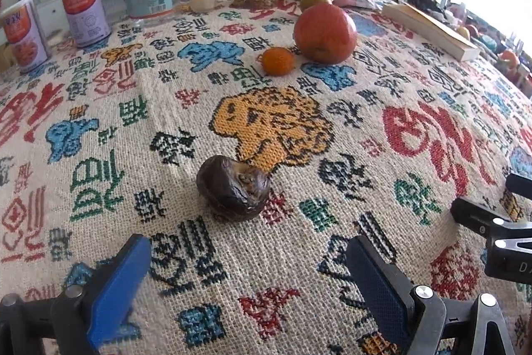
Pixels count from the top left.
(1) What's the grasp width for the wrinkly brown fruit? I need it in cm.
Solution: 3.9 centimeters
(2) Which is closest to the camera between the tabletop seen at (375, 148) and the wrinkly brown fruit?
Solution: The wrinkly brown fruit, I think.
